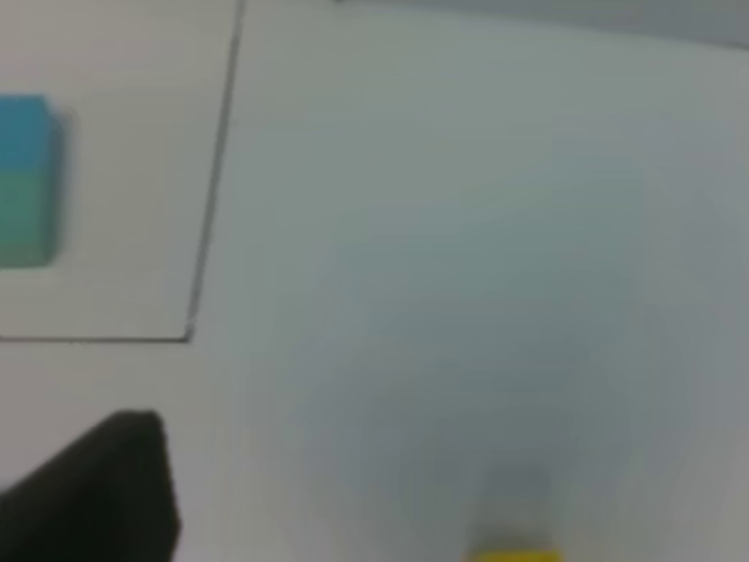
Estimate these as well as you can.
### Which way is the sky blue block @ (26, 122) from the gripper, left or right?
left

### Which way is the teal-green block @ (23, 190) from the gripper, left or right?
left

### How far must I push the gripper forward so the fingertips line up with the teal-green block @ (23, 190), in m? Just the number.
0.318

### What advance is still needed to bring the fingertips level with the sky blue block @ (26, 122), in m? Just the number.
0.339

